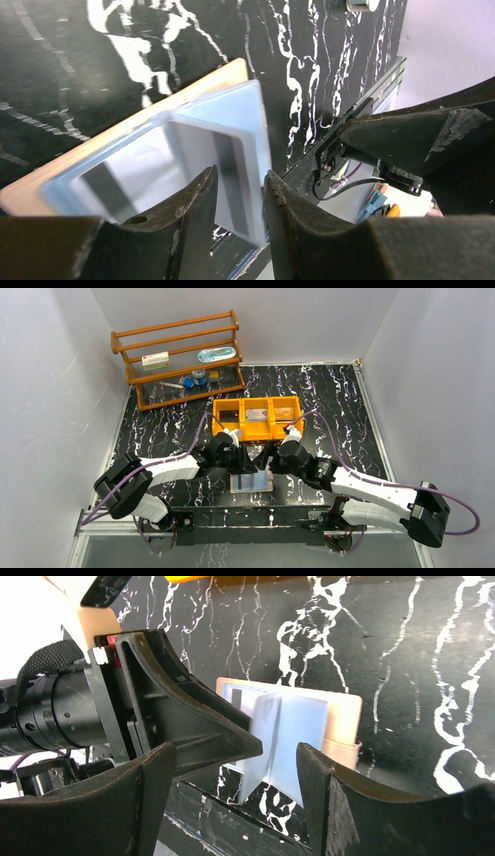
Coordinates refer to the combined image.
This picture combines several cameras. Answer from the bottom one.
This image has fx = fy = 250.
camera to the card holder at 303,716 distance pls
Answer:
23.2 cm
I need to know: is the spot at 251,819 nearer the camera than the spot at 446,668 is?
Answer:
no
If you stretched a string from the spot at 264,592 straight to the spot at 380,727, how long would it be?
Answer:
16.8 cm
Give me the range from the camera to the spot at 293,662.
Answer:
24.1 cm
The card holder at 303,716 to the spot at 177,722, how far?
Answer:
11.6 cm
